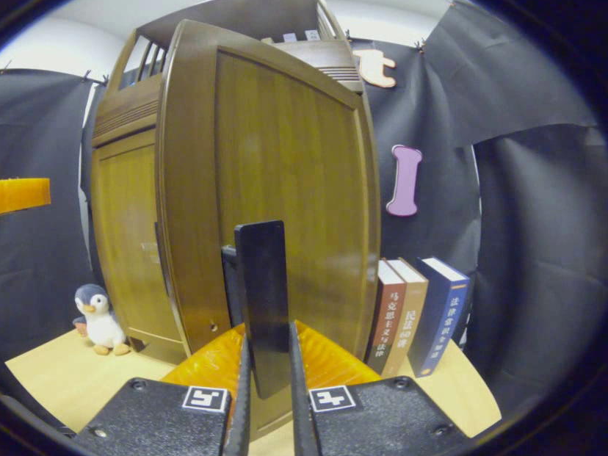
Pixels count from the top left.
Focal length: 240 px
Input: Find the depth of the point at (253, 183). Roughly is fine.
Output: From the look of it, the point at (253, 183) is 17 centimetres from the camera.
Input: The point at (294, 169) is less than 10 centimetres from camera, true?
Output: No
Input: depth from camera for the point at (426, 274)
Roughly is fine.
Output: Along the camera's viewing axis, the point at (426, 274) is 47 centimetres out.
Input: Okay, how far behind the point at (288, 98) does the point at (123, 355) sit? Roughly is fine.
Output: The depth of the point at (123, 355) exceeds that of the point at (288, 98) by 22 centimetres.
